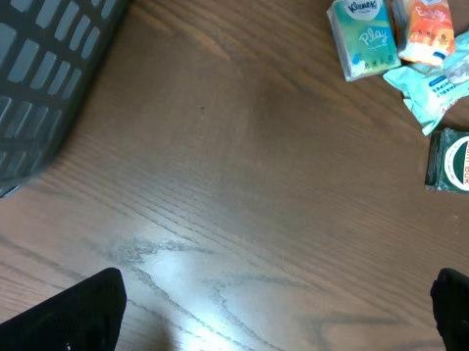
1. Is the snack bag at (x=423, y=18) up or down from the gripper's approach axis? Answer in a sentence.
Move up.
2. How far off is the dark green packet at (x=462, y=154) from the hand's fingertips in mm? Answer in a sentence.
The gap is 301 mm.
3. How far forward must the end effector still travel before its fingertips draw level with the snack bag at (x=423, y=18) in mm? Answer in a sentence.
The snack bag at (x=423, y=18) is 252 mm ahead.
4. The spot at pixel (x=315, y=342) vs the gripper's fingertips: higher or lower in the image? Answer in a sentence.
In the image, the spot at pixel (x=315, y=342) appears lower than the gripper's fingertips.
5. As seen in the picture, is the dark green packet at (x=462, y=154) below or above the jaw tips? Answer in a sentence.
The dark green packet at (x=462, y=154) appears above the jaw tips in the picture.
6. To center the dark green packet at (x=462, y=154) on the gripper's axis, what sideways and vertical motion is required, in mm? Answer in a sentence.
Shift 190 mm right and 51 mm down.
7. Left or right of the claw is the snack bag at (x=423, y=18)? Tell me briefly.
Hmm, right.
